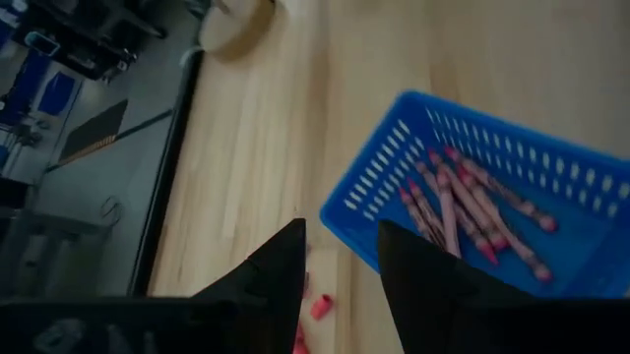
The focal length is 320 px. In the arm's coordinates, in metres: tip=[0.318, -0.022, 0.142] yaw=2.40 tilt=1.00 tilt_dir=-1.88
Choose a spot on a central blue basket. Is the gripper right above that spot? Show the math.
Central blue basket: at (574, 180)
Spot straight below the gripper: (449, 297)
Gap right in the picture: about 0.084 m
Gap up in the picture: about 0.047 m
Picture right, in the arm's axes = (cos(yaw), sin(yaw)) = (cos(2.40), sin(2.40)) = (-0.737, 0.675)
Picture up, in the arm's axes = (-sin(yaw), cos(yaw)) = (-0.675, -0.737)
Move = gap right * picture right + gap up * picture up = 0.084 * (-0.737, 0.675) + 0.047 * (-0.675, -0.737) = (-0.094, 0.022) m
Target = tip + move = (0.318, -0.022) + (-0.094, 0.022) = (0.224, 0.000) m
Distance to move = sqrt((-0.094)^2 + 0.022^2) = 0.097 m
Lined up (within 0.02 m)? 0.097 >= 0.02, so no
